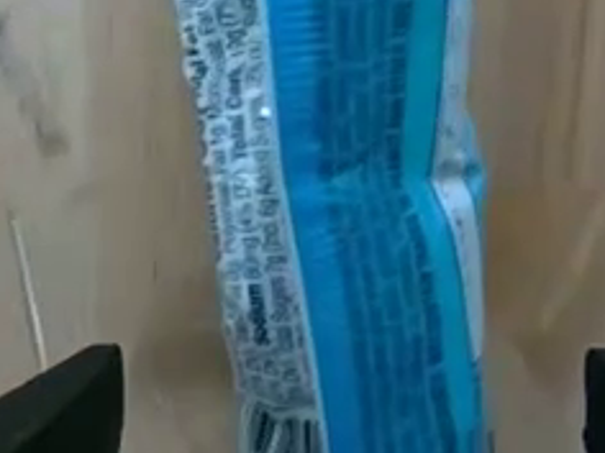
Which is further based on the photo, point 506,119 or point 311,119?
point 506,119

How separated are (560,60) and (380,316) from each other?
0.044 meters

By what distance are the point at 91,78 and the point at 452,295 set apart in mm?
51

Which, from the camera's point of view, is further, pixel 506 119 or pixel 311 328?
pixel 506 119

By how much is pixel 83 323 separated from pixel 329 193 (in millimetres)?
39

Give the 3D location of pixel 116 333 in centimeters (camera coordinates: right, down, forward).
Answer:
(-2.4, 1.4, 10.6)

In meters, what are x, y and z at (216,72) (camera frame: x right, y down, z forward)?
(-0.009, -0.016, 0.089)

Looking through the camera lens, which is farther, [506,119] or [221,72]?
[506,119]

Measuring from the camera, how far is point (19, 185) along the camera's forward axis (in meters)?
0.101

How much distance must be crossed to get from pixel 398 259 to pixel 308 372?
0.052ft

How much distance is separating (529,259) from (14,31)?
0.073m

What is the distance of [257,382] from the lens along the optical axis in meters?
0.095

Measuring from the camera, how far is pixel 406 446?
0.314 feet

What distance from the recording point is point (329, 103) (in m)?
0.087

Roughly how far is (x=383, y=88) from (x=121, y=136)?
3.4 cm

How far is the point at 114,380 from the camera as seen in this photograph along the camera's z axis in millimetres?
98

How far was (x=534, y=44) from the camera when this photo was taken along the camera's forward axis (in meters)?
0.109

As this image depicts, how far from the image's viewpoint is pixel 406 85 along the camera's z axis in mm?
90

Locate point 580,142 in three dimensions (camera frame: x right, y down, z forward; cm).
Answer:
(3.7, -1.1, 11.2)

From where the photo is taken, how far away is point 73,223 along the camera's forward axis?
103 millimetres

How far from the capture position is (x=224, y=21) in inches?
3.41
